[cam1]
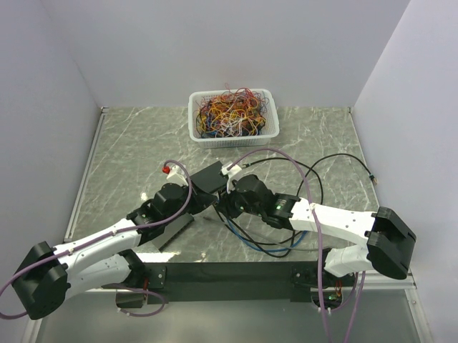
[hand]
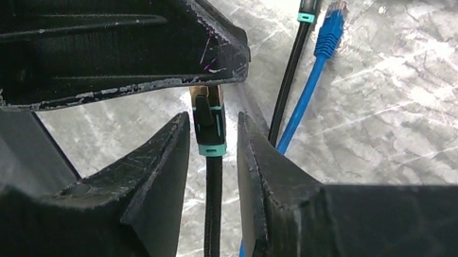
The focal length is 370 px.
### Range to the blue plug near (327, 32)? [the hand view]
Roughly 0.24 m

